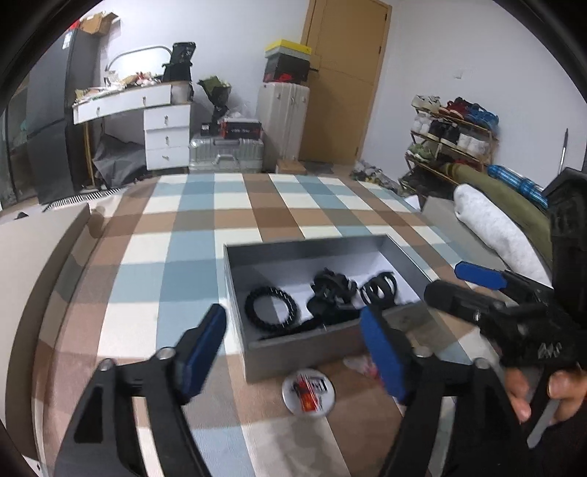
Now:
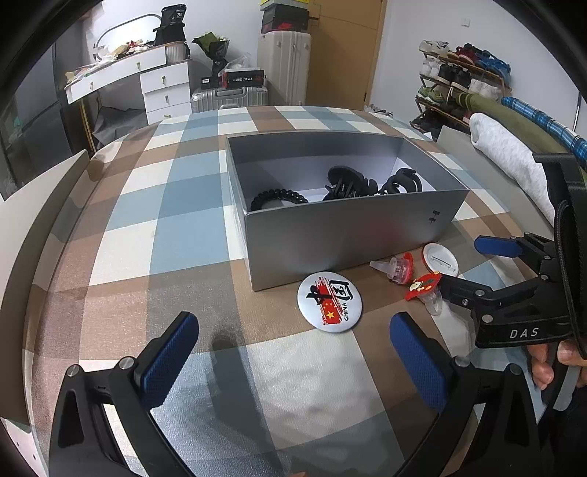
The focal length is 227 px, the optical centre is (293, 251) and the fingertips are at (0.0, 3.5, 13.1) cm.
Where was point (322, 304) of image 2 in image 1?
[302, 397]
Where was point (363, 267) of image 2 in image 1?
[338, 362]
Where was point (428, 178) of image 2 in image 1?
[405, 275]
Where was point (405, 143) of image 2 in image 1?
[387, 241]
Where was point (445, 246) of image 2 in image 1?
[415, 336]
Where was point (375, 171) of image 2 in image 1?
[357, 268]
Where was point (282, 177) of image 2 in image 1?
[272, 275]
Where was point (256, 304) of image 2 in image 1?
[248, 394]
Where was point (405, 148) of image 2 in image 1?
[387, 245]
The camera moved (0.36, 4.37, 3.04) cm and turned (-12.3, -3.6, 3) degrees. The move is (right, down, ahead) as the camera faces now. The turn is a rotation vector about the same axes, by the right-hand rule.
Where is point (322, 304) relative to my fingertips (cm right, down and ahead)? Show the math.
Match in image 1: (302, 397)
Lens distortion: too large to triangulate
Depth by eye ≈ 13.2 cm
Right of the camera = (x − centre x) × depth ÷ focal length = (322 − 293) × 13.2 ÷ 227 = 1.7 cm
Down from the camera = (y − centre y) × depth ÷ focal length = (304 − 251) × 13.2 ÷ 227 = 3.1 cm
Offset = (right, down, depth) − fingertips = (1.7, 3.1, 13.2) − (0.0, 3.5, 13.1) = (1.7, -0.4, 0.1) cm
Is that point where the fingertips would close? yes
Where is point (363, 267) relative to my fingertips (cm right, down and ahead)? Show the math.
Match in image 1: (338, 362)
Lens distortion: too large to triangulate
Depth by eye ≈ 16.2 cm
Right of the camera ≈ 5.2 cm
Down from the camera ≈ 1.2 cm
Offset = (right, down, depth) − fingertips = (5.2, 1.2, 16.2) − (0.0, 3.5, 13.1) = (5.2, -2.3, 3.1) cm
Is that point where the fingertips would close? no
